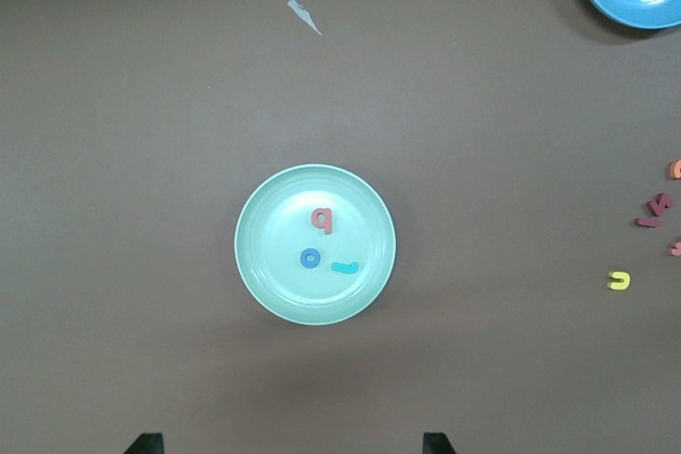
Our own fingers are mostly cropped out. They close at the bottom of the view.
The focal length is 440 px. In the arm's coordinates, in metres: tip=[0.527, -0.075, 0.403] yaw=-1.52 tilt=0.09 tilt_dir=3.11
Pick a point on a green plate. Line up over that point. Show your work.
Green plate: at (315, 242)
Spot straight below the gripper: (316, 267)
Error right in the image ≈ -0.002 m
Error up in the image ≈ 0.032 m
Image right, in the arm's axes = (cos(yaw), sin(yaw)) = (cos(-1.52), sin(-1.52)) = (0.051, -0.999)
Image up, in the arm's axes = (-sin(yaw), cos(yaw)) = (0.999, 0.051)
Move = error right × image right + error up × image up = -0.002 × (0.051, -0.999) + 0.032 × (0.999, 0.051) = (0.032, 0.004) m
Goal = tip + move = (0.527, -0.075) + (0.032, 0.004) = (0.559, -0.071) m
Distance to move = √(0.032² + 0.004²) = 0.032 m
Lined up before moving (within 0.02 m)? 0.032 ≥ 0.02, so no
